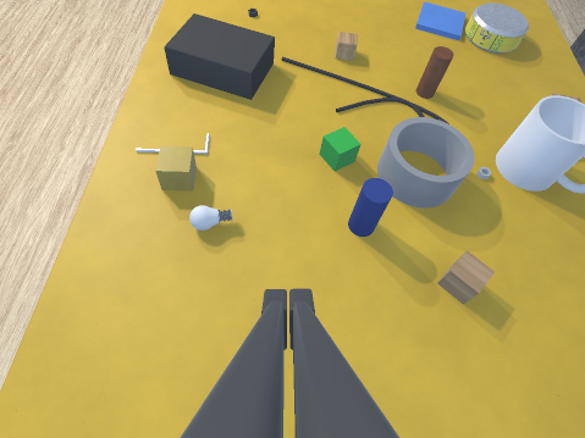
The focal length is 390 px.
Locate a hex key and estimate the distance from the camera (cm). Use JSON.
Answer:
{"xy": [197, 151], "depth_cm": 44.9}

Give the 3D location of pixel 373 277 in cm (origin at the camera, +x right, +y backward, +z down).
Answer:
(8.0, -38.9, 5.8)

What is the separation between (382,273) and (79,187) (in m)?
1.117

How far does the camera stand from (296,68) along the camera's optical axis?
54.7cm

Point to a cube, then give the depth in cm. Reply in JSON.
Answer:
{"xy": [465, 277], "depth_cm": 36.4}

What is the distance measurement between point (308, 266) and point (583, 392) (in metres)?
0.267

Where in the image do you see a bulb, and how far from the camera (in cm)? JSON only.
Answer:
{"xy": [208, 217], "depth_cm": 38.3}

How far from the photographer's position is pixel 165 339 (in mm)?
340

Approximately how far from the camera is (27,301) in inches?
39.62

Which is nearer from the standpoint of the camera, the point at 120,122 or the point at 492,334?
the point at 492,334

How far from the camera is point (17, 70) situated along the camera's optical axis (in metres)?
1.447

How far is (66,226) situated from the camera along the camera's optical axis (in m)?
1.129

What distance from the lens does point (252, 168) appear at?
1.467ft

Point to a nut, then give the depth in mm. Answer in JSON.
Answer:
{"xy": [485, 173], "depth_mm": 474}

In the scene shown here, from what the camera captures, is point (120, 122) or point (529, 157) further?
point (120, 122)

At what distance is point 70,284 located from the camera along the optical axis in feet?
1.173

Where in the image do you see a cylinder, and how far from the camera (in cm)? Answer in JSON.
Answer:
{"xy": [370, 206], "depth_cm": 36.6}

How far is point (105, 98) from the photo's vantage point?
141.1 cm

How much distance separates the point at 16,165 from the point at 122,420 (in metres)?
1.228

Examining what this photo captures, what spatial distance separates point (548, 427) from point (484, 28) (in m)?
0.532

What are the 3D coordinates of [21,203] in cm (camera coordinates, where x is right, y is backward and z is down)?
(-81.3, -115.6, -4.8)

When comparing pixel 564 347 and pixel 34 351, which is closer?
pixel 34 351
